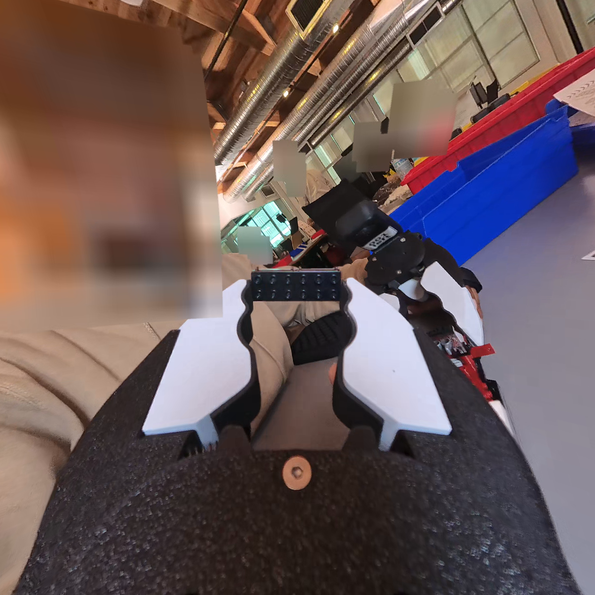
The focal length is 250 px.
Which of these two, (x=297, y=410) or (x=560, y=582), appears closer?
(x=560, y=582)

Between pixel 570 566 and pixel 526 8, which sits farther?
pixel 526 8

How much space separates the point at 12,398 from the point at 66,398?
0.039m

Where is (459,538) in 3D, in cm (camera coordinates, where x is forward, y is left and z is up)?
(4.1, -2.7, -4.0)

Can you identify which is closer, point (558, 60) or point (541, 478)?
point (541, 478)

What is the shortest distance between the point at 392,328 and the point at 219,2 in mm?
3987

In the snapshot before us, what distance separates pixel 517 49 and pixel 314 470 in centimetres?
749.3

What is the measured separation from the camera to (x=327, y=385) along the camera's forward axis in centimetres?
35.1

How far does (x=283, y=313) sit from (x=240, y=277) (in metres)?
0.117

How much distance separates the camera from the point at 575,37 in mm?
2715

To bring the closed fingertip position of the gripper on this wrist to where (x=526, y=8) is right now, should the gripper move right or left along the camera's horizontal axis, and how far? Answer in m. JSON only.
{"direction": "right", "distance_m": 3.863}

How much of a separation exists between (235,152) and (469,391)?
192.92 inches

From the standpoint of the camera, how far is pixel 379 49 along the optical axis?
452.1 cm

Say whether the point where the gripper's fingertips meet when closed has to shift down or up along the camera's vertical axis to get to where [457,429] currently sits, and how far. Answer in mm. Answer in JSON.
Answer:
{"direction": "down", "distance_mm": 40}

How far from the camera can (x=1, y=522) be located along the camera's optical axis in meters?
0.187

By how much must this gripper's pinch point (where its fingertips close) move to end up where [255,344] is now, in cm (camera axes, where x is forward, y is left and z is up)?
(27.7, 7.0, -8.8)

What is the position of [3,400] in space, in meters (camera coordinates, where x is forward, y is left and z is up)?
(0.219, 0.257, -0.091)

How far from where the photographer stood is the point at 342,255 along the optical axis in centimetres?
395.9

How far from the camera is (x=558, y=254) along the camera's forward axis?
27.8 cm

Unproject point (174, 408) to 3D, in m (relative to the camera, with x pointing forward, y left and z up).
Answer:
(0.065, 0.032, -0.029)

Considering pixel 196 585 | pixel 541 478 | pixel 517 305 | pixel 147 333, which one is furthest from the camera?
pixel 147 333

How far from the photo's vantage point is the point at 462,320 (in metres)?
0.225

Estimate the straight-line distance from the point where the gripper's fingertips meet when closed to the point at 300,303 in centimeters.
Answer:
41.2

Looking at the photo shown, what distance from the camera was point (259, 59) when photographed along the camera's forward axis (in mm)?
3655

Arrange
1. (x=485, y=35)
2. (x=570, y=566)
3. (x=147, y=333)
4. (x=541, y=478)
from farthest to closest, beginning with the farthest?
1. (x=485, y=35)
2. (x=147, y=333)
3. (x=541, y=478)
4. (x=570, y=566)

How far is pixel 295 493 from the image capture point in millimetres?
47

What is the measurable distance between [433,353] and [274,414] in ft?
1.130
